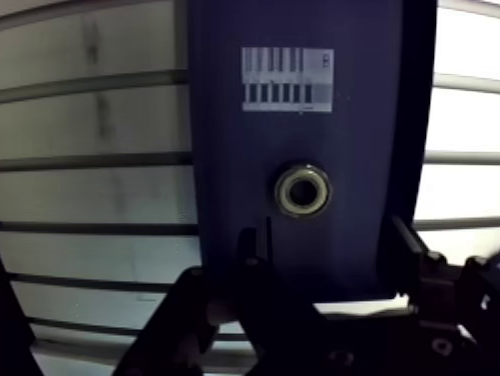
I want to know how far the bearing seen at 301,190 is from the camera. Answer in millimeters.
Roughly 226 mm from the viewpoint.
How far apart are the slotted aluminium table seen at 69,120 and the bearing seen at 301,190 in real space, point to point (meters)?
approx 0.152 m
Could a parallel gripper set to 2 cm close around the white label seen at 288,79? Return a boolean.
false
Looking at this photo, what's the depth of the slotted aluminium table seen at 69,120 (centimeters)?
Close to 21.9 cm.
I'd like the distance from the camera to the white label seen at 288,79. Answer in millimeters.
204 mm.
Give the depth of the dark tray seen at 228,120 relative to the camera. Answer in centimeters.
The dark tray seen at 228,120 sits about 21.3 cm away.
